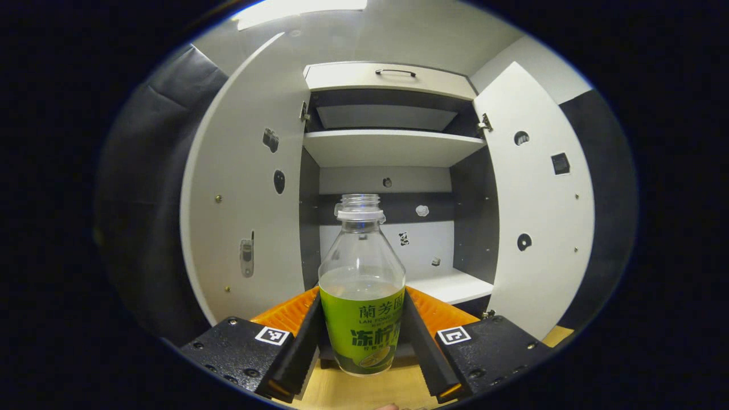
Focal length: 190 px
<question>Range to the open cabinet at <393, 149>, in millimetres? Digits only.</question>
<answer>462</answer>
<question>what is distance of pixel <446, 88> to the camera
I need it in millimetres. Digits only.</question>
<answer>359</answer>
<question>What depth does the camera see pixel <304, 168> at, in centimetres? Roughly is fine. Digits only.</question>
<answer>42</answer>
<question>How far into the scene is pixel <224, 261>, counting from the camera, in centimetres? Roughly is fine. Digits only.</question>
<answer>12</answer>
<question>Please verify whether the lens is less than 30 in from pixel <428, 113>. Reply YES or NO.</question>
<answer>YES</answer>
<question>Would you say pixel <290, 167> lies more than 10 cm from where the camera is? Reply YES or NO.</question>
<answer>YES</answer>
